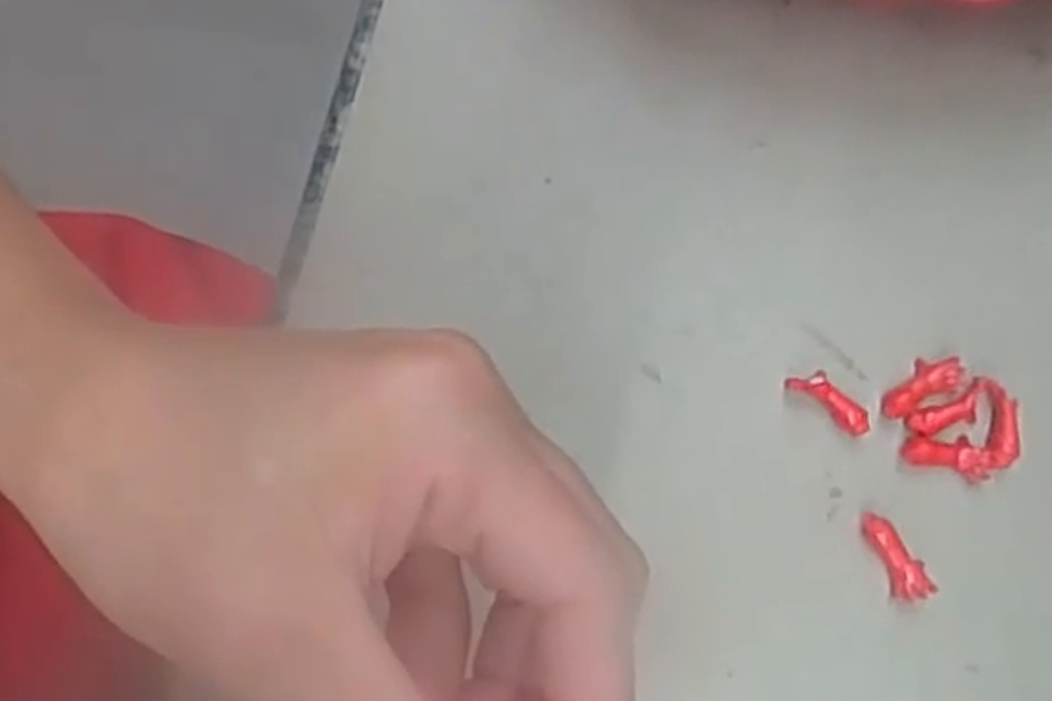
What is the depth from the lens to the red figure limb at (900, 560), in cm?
28.8
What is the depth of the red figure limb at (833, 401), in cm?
29.7
